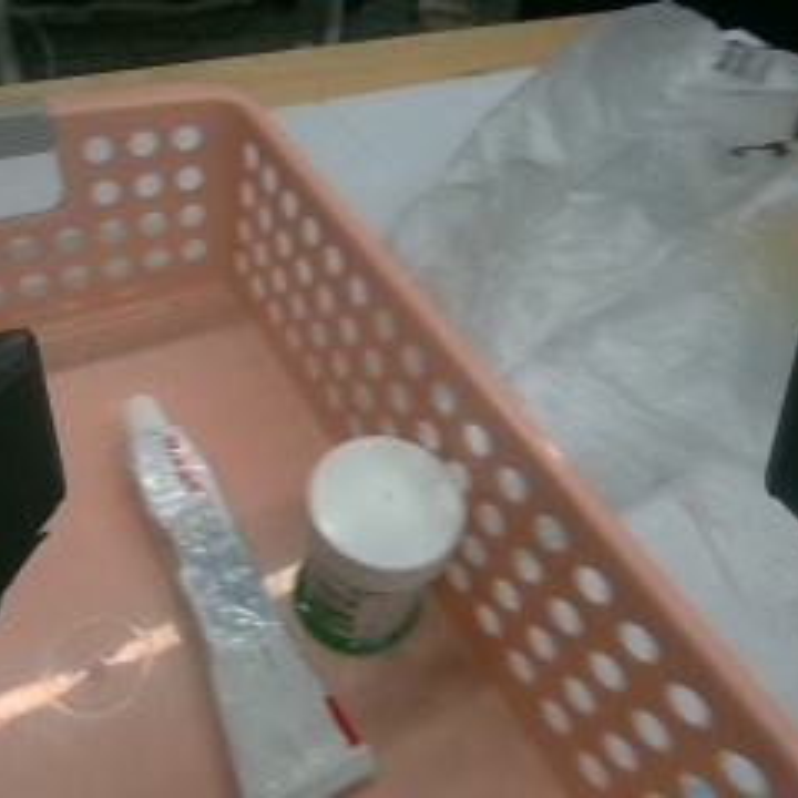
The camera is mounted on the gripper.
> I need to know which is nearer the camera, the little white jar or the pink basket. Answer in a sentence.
The little white jar is closer.
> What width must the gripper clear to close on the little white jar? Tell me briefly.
About 3.4 cm, judging by the image.
